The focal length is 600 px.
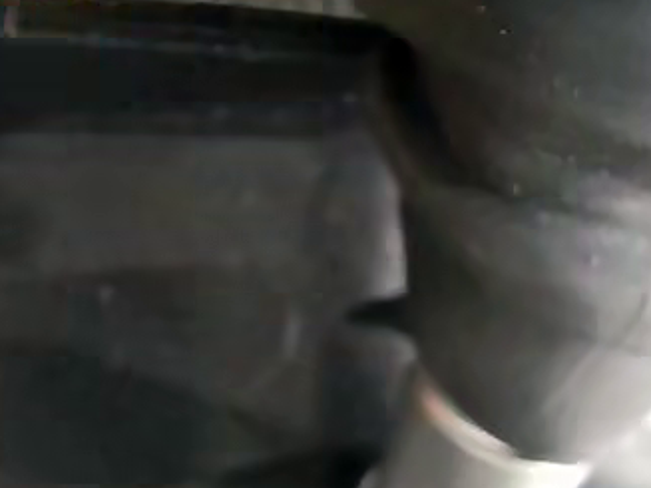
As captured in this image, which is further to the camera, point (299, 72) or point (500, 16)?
point (299, 72)

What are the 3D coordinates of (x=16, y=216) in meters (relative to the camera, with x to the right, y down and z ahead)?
(-0.056, -0.005, 0.115)

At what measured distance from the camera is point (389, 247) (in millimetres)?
122

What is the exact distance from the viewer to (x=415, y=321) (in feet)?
0.28

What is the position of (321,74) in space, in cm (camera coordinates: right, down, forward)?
(-0.1, -2.9, 11.3)

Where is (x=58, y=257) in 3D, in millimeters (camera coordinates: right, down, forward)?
(-50, 3, 115)

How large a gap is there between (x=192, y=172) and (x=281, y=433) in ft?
0.18

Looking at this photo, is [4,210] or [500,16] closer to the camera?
[500,16]

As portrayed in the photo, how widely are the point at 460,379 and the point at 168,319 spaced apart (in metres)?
0.06

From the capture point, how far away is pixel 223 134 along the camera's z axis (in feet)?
0.39

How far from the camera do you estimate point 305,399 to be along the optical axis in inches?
4.66

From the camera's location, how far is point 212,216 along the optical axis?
119 mm

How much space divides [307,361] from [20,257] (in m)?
0.06

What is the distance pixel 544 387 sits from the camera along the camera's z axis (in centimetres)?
7.5

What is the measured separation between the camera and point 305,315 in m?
0.12

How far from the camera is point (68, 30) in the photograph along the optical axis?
0.340 feet

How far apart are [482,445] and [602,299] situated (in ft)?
0.09

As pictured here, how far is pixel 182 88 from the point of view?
0.11m

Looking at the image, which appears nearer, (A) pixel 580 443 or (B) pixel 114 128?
(A) pixel 580 443

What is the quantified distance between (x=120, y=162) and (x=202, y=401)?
48 millimetres
